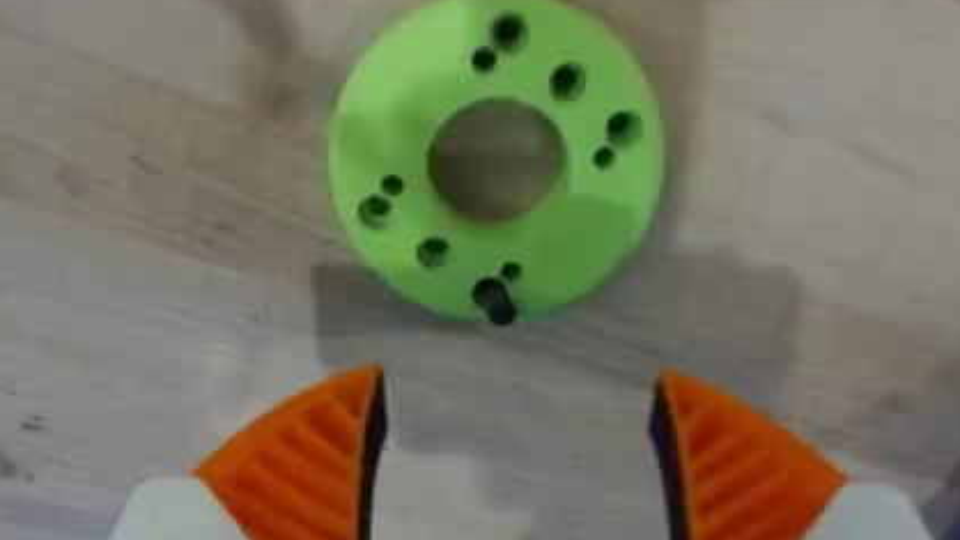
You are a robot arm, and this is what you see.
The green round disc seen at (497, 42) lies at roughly 213 millimeters from the camera.
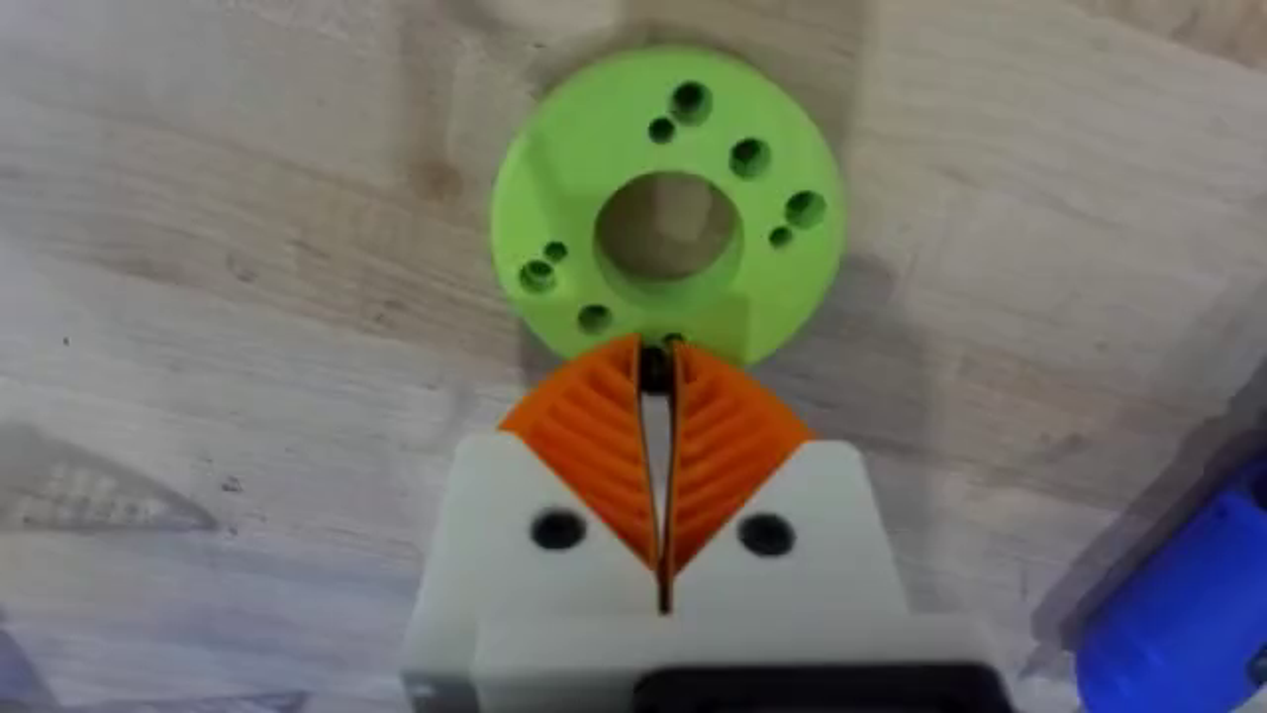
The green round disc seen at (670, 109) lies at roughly 183 millimeters from the camera.
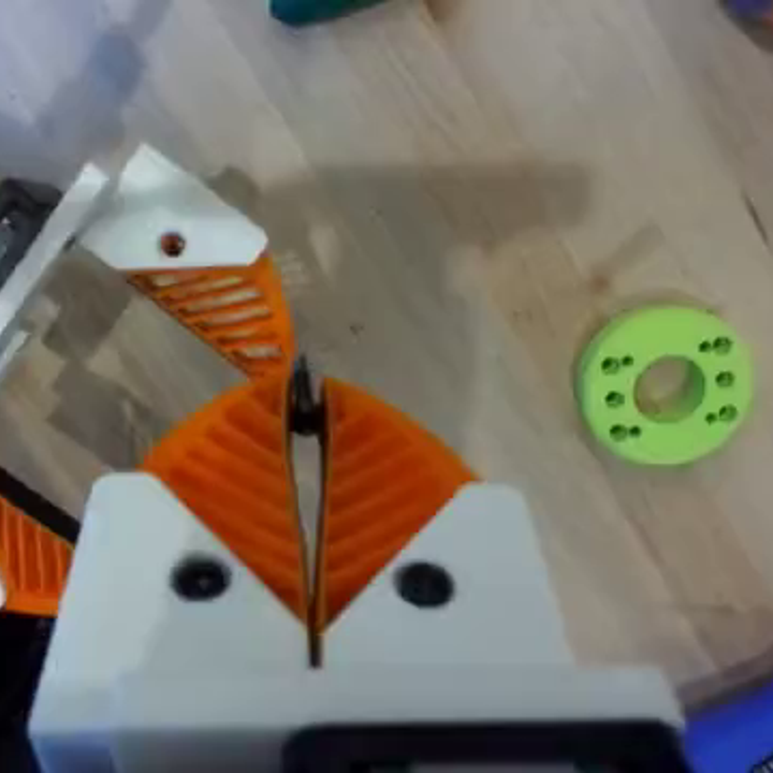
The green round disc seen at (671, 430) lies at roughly 425 millimeters from the camera.
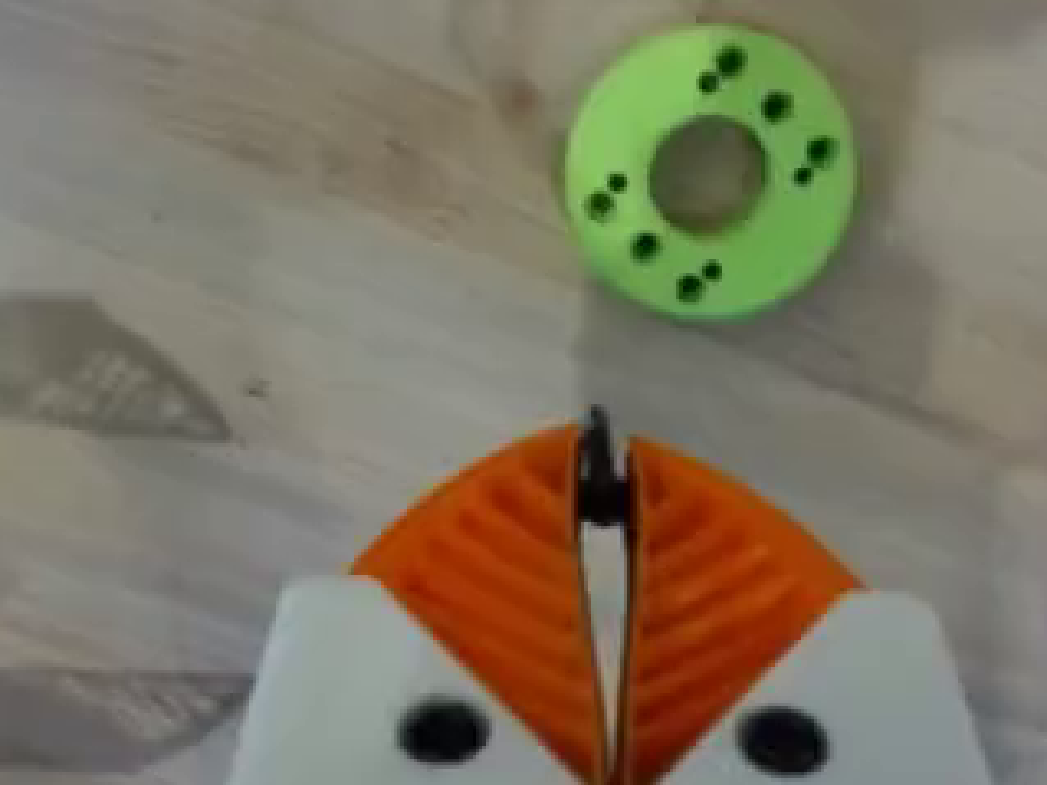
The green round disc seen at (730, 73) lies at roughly 360 millimeters from the camera.
